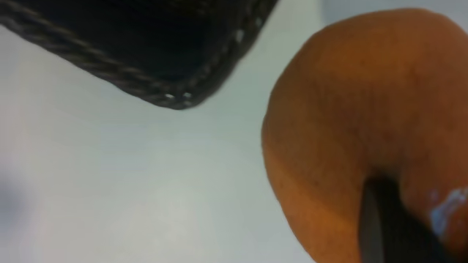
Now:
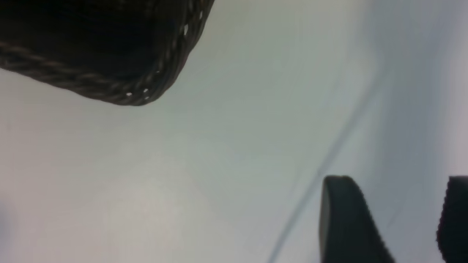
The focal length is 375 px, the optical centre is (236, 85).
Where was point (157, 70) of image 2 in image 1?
[202, 75]
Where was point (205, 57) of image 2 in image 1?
[253, 67]
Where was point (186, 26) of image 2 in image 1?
[240, 31]
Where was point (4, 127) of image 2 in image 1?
[41, 107]
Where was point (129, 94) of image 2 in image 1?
[169, 95]
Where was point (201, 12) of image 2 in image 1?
[259, 18]
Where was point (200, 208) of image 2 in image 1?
[223, 226]
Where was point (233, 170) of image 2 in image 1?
[264, 191]
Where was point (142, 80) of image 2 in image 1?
[185, 83]
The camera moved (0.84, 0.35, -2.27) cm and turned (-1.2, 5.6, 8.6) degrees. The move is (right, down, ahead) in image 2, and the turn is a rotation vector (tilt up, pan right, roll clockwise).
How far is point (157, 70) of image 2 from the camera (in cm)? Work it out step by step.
In image 1: (202, 75)
Lens distortion: small
Corrected for the turn = (202, 75) rotated by (1.2, -5.6, -8.6) degrees = (163, 75)
Disparity in x = 163 - 157 = 6 px, too small to triangulate
Depth by eye ~ 24.6 cm
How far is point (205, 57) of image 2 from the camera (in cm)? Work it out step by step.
In image 1: (253, 67)
Lens distortion: small
Corrected for the turn = (253, 67) rotated by (1.2, -5.6, -8.6) degrees = (213, 60)
Disparity in x = 213 - 205 = 8 px, too small to triangulate
Depth by eye ~ 33.8 cm
